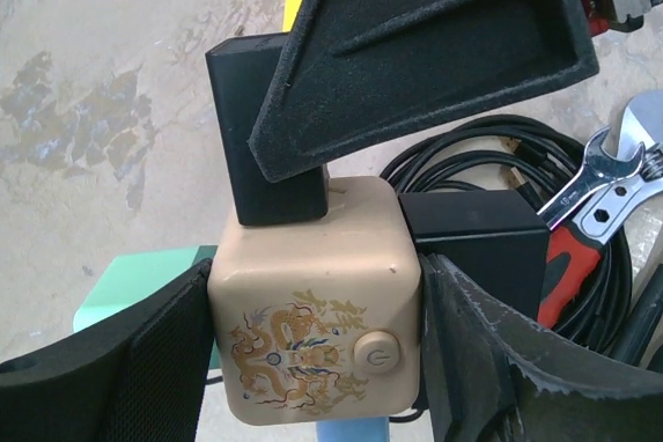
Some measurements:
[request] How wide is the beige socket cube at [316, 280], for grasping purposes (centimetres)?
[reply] 5.3 cm, roughly.
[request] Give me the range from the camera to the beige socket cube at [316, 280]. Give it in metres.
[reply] Around 0.125 m.
